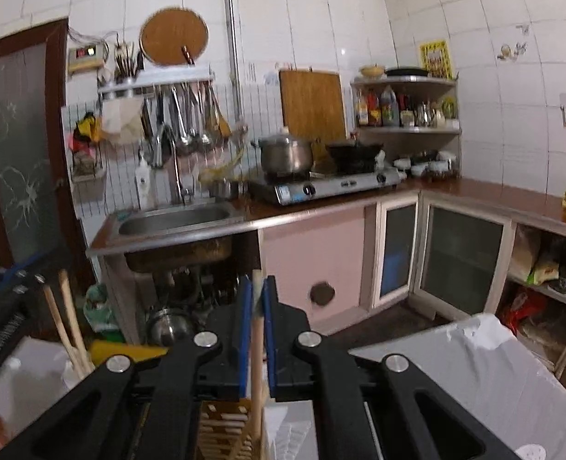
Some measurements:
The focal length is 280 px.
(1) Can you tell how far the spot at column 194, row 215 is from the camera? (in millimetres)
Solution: 1145 mm
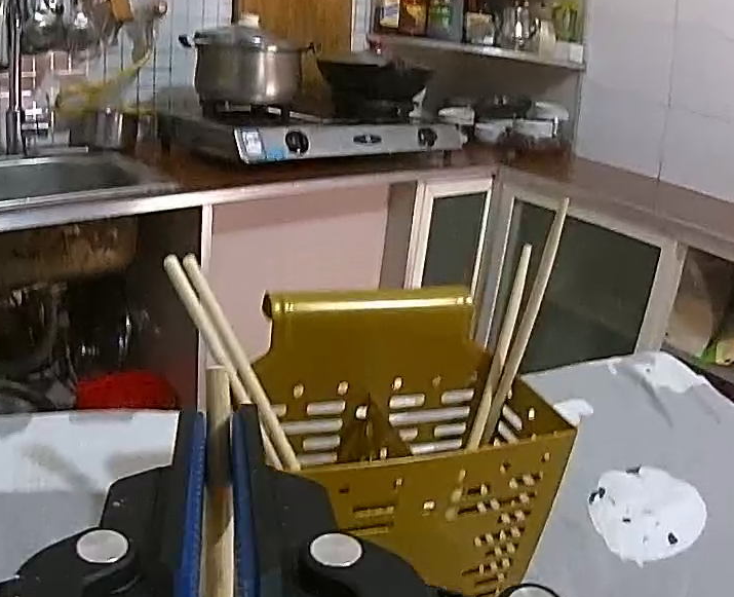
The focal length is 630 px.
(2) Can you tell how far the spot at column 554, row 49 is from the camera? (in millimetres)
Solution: 1926 mm
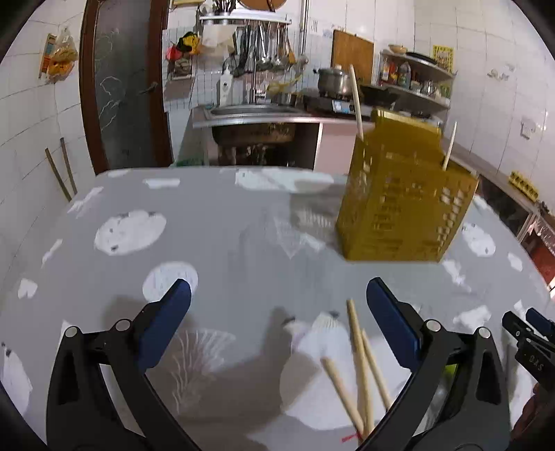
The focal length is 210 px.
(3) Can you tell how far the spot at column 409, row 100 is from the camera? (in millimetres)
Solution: 1636 mm
